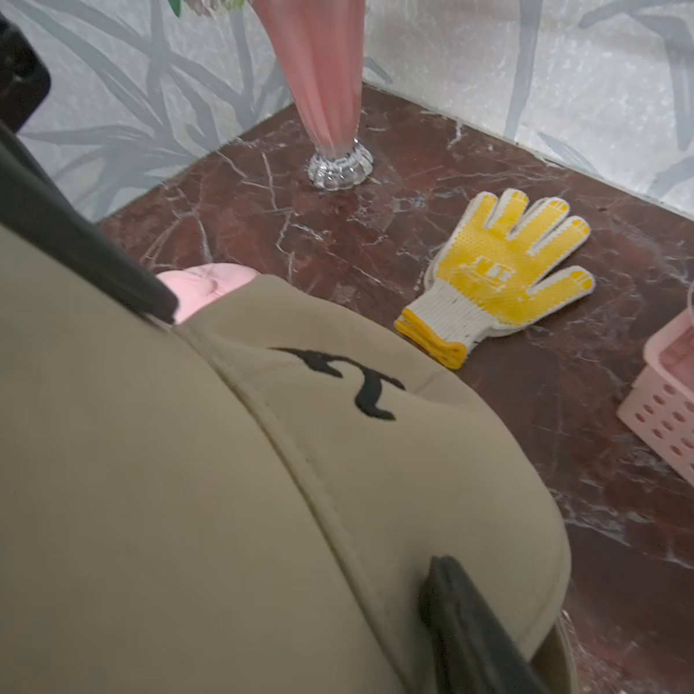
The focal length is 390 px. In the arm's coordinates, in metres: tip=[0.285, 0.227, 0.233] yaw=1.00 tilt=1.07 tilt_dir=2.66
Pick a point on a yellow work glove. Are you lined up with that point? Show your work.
Yellow work glove: pixel (490, 292)
Going straight down, the gripper lands at: (355, 572)
Error right in the image ≈ 0.103 m
Error up in the image ≈ 0.253 m
Image right, in the arm's axes = (cos(yaw), sin(yaw)) = (cos(1.00), sin(1.00)) = (0.540, 0.841)
Image up, in the arm's axes = (-sin(yaw), cos(yaw)) = (-0.841, 0.540)
Move = error right × image right + error up × image up = 0.103 × (0.540, 0.841) + 0.253 × (-0.841, 0.540) = (-0.157, 0.223) m
Goal = tip + move = (0.285, 0.227) + (-0.157, 0.223) = (0.128, 0.450) m
Length of the move = √((-0.157)² + 0.223²) = 0.273 m
Lined up (within 0.02 m)? 0.273 ≥ 0.02, so no
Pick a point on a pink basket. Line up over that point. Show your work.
Pink basket: pixel (683, 408)
Going straight down, the gripper lands at: (355, 572)
Error right in the image ≈ 0.195 m
Error up in the image ≈ 0.106 m
Image right, in the arm's axes = (cos(yaw), sin(yaw)) = (cos(1.00), sin(1.00)) = (0.540, 0.841)
Image up, in the arm's axes = (-sin(yaw), cos(yaw)) = (-0.841, 0.540)
Move = error right × image right + error up × image up = 0.195 × (0.540, 0.841) + 0.106 × (-0.841, 0.540) = (0.016, 0.221) m
Goal = tip + move = (0.285, 0.227) + (0.016, 0.221) = (0.301, 0.448) m
Length of the move = √(0.016² + 0.221²) = 0.222 m
Lined up already (within 0.02 m)? 0.222 ≥ 0.02, so no
